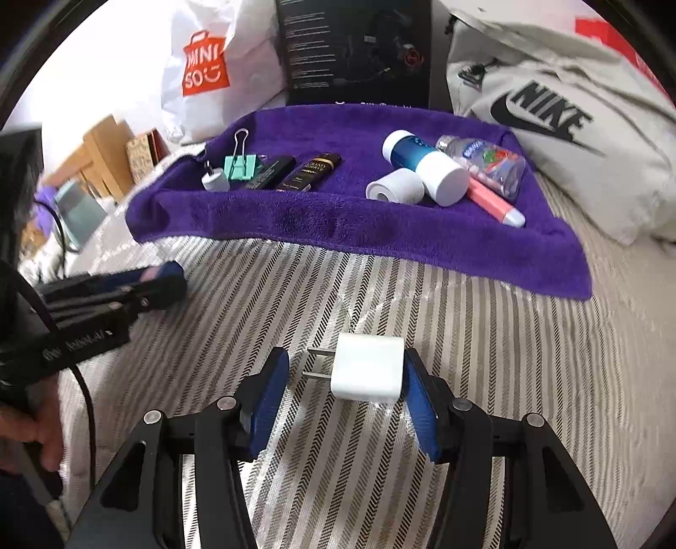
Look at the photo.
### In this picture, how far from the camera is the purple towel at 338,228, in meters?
Maybe 0.153 m.

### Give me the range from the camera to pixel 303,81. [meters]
Close to 0.291 m.

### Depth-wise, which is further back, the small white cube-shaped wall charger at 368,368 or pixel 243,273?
Pixel 243,273 is the more distant one.

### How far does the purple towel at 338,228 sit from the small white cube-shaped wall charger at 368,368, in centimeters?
About 8.7 cm.

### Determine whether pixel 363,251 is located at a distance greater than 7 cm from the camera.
yes

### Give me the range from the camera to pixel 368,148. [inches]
The depth is 9.6 in.

